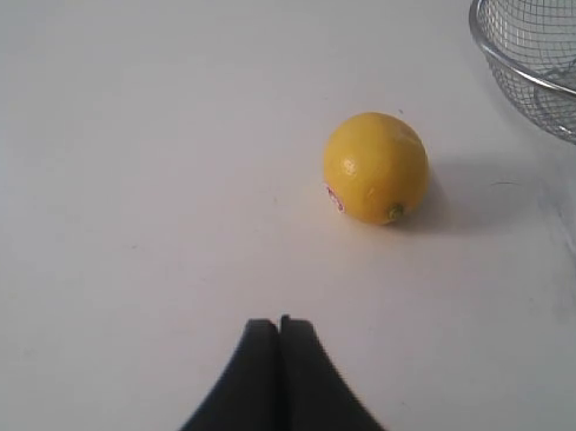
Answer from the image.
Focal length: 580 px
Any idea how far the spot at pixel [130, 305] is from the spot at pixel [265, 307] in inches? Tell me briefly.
Estimated: 2.7 in.
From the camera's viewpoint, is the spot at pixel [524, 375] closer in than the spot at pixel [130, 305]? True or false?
True.
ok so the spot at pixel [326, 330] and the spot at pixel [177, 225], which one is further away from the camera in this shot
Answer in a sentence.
That would be the spot at pixel [177, 225].
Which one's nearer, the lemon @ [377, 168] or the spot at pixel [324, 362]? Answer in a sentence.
The spot at pixel [324, 362] sits closer.
